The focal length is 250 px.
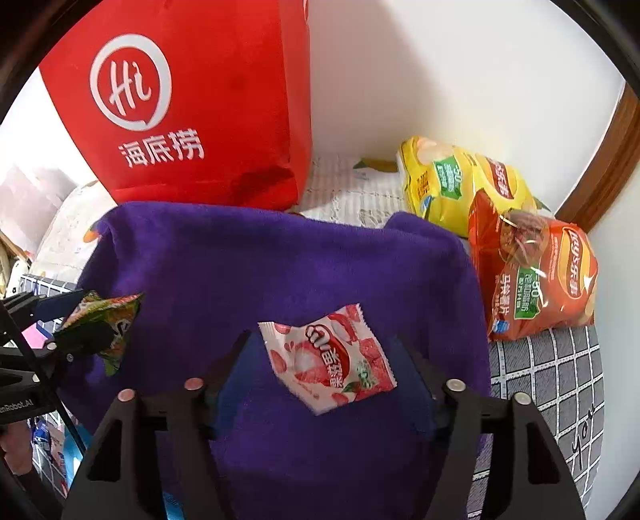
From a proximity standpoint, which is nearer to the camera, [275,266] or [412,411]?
[412,411]

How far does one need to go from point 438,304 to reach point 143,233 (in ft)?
0.88

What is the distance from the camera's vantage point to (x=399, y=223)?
0.18m

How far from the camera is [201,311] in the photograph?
6.78 inches

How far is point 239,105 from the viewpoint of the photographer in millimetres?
120

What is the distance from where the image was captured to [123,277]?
0.18m

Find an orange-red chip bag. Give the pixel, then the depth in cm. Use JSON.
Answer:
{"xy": [532, 276], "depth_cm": 14.0}

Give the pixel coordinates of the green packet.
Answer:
(122, 329)

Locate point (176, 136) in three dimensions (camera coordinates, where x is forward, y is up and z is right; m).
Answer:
(0.135, 0.099, -0.108)

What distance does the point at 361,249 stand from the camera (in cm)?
17.8

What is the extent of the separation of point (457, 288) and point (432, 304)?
21 mm

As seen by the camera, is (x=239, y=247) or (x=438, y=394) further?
(x=239, y=247)

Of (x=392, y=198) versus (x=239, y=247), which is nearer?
(x=239, y=247)

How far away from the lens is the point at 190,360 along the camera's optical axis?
0.15 metres

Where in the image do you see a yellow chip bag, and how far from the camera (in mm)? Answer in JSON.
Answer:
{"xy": [452, 180], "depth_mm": 184}

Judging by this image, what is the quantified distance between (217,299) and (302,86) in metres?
0.19

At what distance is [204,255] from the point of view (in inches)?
7.54

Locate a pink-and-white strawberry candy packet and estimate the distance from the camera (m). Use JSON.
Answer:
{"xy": [328, 356], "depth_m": 0.139}

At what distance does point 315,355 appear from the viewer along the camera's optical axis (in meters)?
0.14

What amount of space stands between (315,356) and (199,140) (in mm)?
166

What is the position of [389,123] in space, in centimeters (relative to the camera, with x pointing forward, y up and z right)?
(24.1, 17.2, 7.5)
